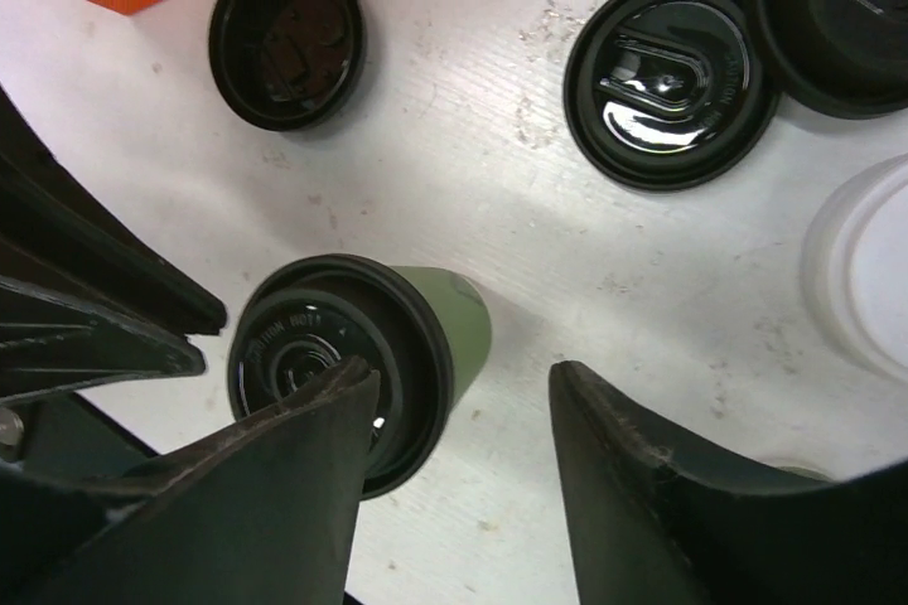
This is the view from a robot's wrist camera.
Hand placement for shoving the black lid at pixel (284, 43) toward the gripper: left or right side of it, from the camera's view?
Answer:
left
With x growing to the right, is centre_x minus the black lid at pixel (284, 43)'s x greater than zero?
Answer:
yes
